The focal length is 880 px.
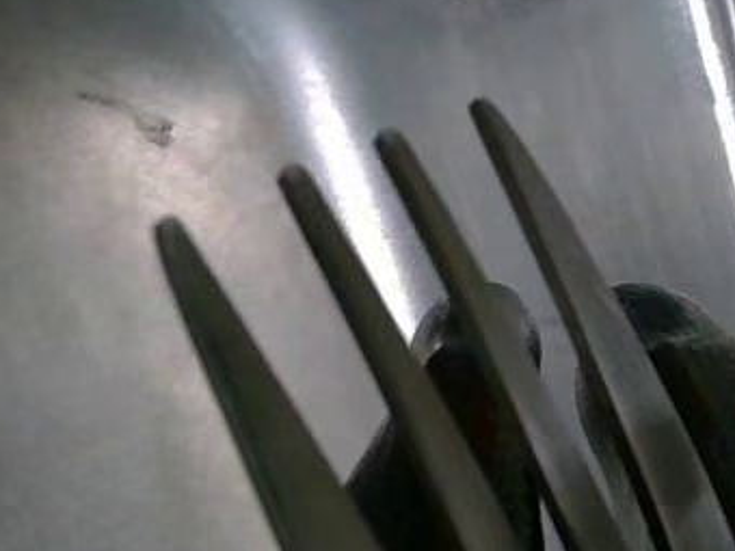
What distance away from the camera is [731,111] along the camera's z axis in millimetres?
304

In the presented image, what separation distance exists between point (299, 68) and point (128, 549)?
19.1cm

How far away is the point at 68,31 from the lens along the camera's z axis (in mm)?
297

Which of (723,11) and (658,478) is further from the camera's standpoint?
(723,11)

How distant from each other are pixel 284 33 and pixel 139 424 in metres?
0.16

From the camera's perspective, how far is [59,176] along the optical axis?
293 millimetres

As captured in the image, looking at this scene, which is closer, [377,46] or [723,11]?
[723,11]

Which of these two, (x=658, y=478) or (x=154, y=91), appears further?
(x=154, y=91)

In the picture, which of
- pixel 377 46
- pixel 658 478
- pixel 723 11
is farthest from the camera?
pixel 377 46

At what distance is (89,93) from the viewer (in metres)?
0.30

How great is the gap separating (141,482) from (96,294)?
69 millimetres

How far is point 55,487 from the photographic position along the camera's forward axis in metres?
0.29

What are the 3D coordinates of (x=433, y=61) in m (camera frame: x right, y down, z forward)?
(0.027, -0.085, 0.343)

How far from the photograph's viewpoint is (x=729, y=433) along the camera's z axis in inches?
2.46

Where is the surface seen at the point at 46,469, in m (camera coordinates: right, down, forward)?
(-0.100, 0.062, 0.291)

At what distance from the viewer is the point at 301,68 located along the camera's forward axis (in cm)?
35.5

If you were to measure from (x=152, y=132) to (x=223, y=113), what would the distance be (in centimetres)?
3.4

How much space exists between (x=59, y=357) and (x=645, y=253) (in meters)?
0.22

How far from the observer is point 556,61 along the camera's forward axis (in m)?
0.32

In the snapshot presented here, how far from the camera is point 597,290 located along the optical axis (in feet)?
0.24

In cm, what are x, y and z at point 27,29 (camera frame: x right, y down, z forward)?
(-10.6, -7.8, 28.6)

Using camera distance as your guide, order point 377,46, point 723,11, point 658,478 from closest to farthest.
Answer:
point 658,478 < point 723,11 < point 377,46

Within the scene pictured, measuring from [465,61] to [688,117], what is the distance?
8.9 cm
